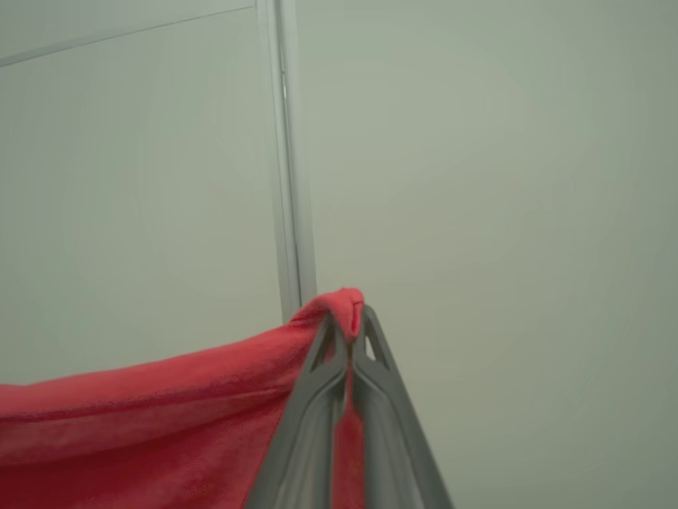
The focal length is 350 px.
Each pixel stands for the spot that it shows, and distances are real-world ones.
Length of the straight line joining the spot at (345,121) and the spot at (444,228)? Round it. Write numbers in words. Twenty-six centimetres
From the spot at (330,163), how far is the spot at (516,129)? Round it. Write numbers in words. Thirty-two centimetres
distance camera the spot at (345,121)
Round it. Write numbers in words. Sixty-four centimetres
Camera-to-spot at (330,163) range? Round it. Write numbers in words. Sixty-four centimetres
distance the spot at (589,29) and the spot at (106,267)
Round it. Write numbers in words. Ninety-eight centimetres
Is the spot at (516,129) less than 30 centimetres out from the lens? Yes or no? No
